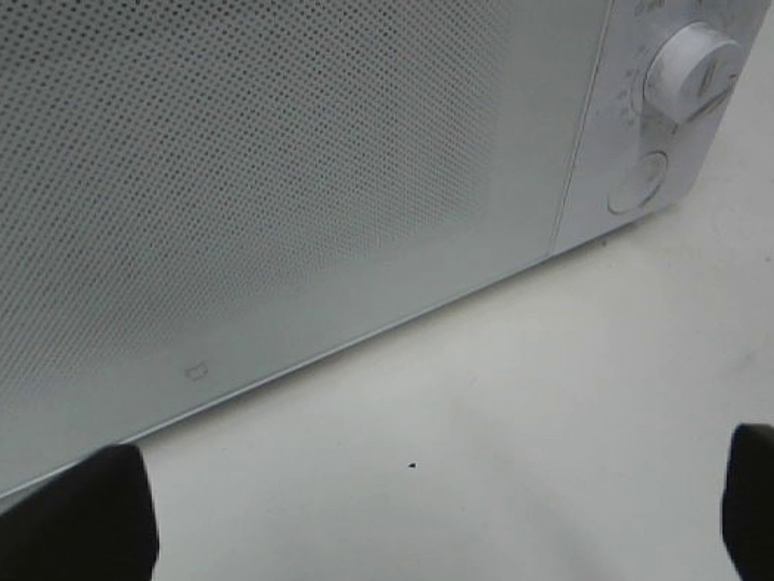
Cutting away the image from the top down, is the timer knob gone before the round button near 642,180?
yes
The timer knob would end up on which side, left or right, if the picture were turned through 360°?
right
